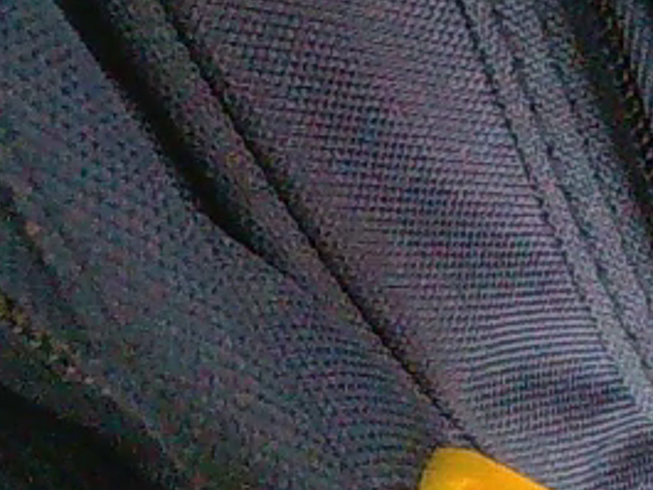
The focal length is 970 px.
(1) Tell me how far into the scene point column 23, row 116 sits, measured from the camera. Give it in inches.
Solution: 2.8 inches.
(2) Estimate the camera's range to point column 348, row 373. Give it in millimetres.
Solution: 86 millimetres.
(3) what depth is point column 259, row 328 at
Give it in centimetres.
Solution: 8.0 centimetres.
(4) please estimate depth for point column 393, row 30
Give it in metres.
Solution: 0.084 metres.
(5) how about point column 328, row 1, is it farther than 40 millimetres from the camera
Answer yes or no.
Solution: Yes.
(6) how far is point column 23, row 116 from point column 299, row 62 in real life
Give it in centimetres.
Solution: 2.5 centimetres.
